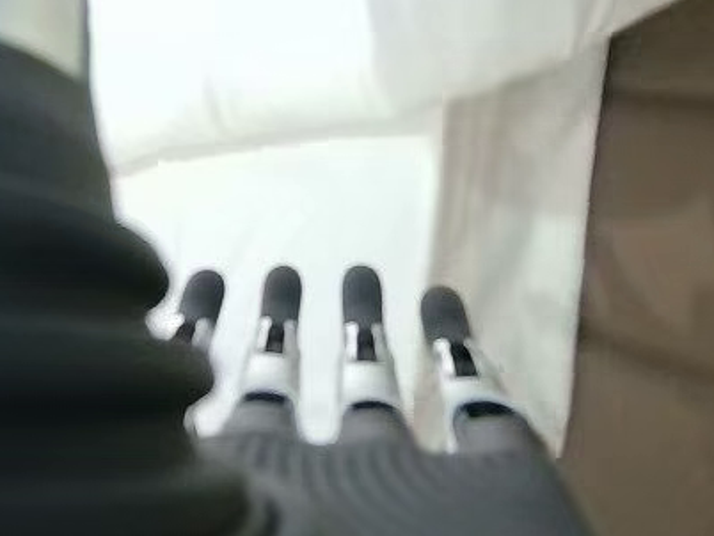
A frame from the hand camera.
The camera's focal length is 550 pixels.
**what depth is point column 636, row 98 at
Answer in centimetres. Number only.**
42.4

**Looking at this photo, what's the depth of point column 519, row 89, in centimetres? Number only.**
42.3

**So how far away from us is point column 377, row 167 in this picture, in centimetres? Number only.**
41.4

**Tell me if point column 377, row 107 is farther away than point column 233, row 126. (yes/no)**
no

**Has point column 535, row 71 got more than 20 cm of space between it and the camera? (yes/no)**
yes

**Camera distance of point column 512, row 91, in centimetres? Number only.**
42.2

